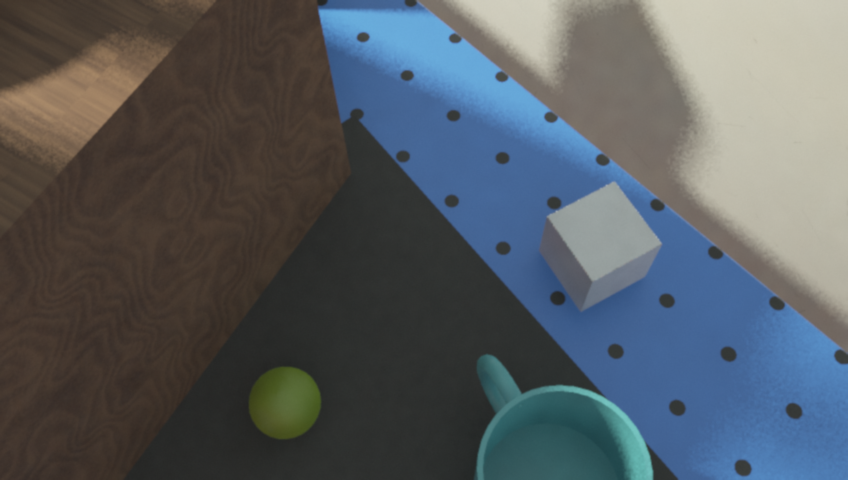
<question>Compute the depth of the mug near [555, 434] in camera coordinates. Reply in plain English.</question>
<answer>The mug near [555, 434] has a depth from the camera of 51.8 centimeters.</answer>
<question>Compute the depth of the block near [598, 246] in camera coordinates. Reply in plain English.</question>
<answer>The block near [598, 246] has a depth from the camera of 52.2 centimeters.</answer>
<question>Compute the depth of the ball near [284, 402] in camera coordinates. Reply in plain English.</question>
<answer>The ball near [284, 402] has a depth from the camera of 49.2 centimeters.</answer>
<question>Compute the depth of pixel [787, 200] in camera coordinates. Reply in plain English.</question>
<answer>Pixel [787, 200] has a depth from the camera of 77.1 centimeters.</answer>
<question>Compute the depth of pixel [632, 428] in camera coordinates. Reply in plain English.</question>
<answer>Pixel [632, 428] has a depth from the camera of 44.7 centimeters.</answer>
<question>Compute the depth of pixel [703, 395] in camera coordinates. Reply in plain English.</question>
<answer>Pixel [703, 395] has a depth from the camera of 53.1 centimeters.</answer>
